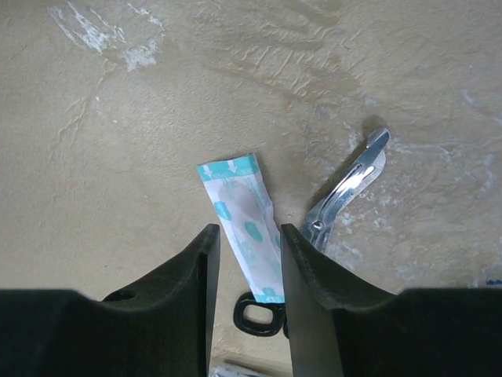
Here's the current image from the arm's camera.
<question>The sachet at (238, 196): still ahead of the fingertips after they advance 3 cm in the direction they face? Answer in JSON.</question>
<answer>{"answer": false}</answer>
<question>Estimate the left/right move needed to align the gripper with the sachet at (238, 196). Use cm. Answer in JSON. Use signs: + is left.</question>
<answer>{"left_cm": 0.6}</answer>
